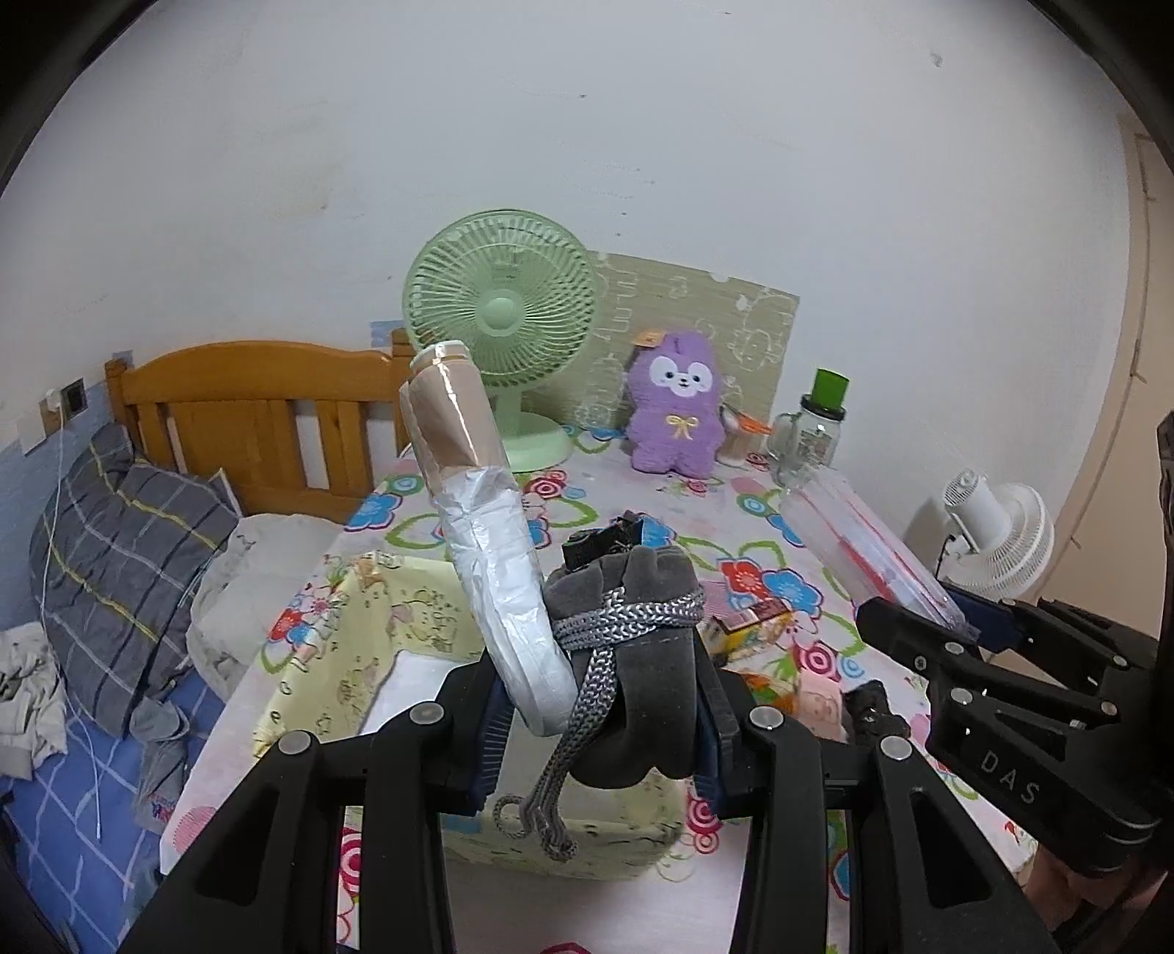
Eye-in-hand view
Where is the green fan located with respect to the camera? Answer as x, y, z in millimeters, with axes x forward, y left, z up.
(418, 87, 237)
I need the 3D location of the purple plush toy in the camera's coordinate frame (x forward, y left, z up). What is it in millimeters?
(605, -116, 181)
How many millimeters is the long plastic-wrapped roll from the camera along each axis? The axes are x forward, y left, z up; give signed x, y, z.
(94, 25, 4)
